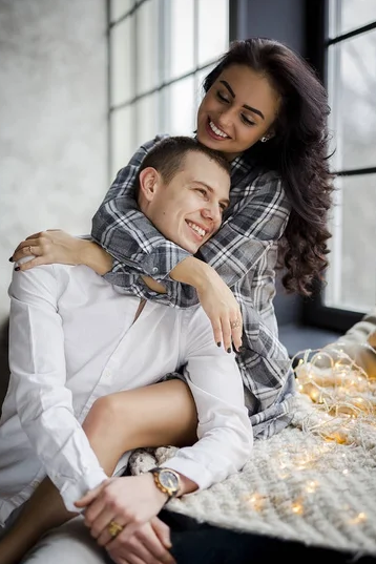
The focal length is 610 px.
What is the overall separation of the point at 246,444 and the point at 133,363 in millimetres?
336

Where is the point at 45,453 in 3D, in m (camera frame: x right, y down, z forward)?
(-0.28, 0.34, 1.20)

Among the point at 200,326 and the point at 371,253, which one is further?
the point at 371,253

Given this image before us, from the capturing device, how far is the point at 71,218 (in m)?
4.01

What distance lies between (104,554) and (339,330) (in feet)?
5.35

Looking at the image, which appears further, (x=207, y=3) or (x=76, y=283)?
(x=207, y=3)

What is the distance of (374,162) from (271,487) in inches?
59.1

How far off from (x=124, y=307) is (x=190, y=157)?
16.7 inches

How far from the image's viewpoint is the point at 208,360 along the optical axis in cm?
147

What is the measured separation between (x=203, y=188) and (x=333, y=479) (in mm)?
750

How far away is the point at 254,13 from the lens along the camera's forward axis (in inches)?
93.2

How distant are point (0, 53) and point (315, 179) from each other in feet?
9.40

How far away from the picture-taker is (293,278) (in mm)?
1850

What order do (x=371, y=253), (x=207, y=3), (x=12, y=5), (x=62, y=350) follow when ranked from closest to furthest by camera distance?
(x=62, y=350) < (x=371, y=253) < (x=207, y=3) < (x=12, y=5)

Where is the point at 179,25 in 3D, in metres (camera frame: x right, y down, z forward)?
(-0.05, -1.37, 3.26)

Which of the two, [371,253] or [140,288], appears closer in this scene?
[140,288]

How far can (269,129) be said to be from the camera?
65.7 inches

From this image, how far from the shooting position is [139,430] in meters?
1.36

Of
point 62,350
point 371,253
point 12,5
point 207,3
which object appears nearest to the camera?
point 62,350

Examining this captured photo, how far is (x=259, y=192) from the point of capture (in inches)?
63.9

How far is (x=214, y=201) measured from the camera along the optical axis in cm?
153

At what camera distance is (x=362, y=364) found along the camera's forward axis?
6.31 ft

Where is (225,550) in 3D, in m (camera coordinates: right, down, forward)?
(0.07, 0.49, 1.08)
